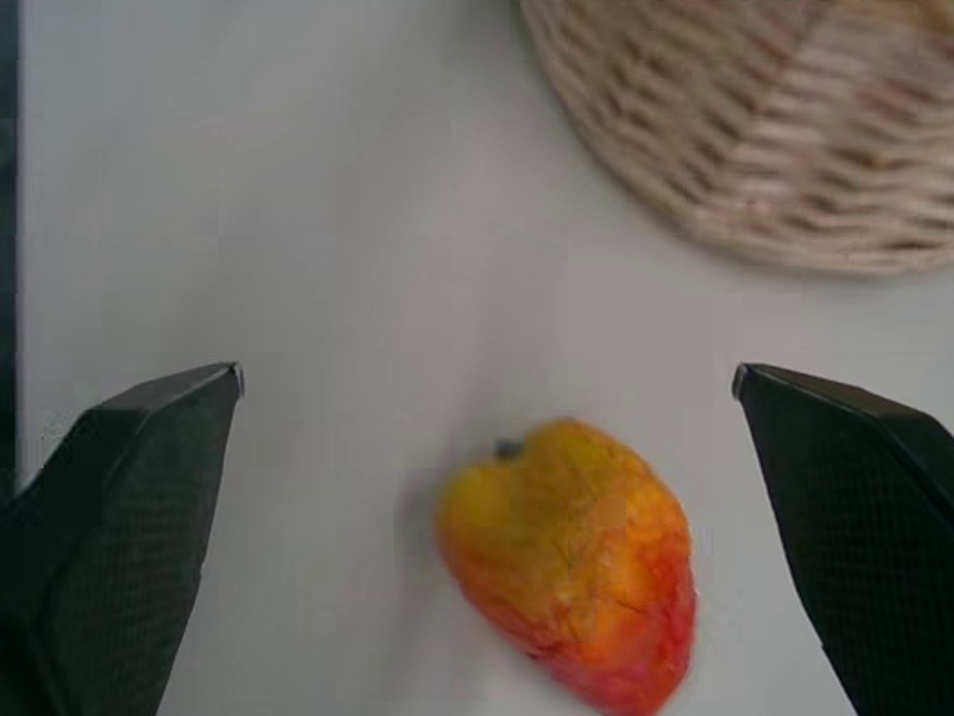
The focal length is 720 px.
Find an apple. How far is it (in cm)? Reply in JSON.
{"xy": [570, 562], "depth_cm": 13.9}
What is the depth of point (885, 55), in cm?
15.1
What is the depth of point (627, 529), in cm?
14.2
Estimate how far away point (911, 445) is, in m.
0.068
